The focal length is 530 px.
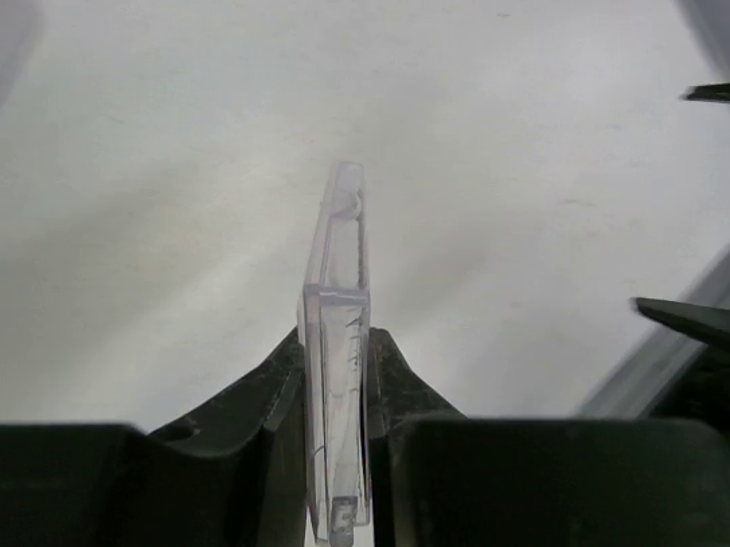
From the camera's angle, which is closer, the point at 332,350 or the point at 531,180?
the point at 332,350

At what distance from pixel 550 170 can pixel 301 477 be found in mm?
390

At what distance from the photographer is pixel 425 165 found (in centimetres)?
39.7

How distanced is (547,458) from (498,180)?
0.41 metres

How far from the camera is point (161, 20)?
1.098 ft

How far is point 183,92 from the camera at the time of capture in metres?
0.34

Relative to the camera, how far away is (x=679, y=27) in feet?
1.66

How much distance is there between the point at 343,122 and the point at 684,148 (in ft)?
1.12

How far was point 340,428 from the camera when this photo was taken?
0.427ft

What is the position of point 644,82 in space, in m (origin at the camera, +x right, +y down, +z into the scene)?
(0.258, -0.176, 0.485)

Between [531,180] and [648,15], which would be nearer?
[531,180]

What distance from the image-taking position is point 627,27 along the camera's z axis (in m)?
0.48

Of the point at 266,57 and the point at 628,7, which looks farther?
the point at 628,7

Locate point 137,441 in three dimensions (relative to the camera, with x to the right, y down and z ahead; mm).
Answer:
(-18, 13, 41)

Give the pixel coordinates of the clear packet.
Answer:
[339,288]

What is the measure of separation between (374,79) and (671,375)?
0.36m

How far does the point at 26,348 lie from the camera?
0.976 ft

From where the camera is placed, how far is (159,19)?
0.33 meters
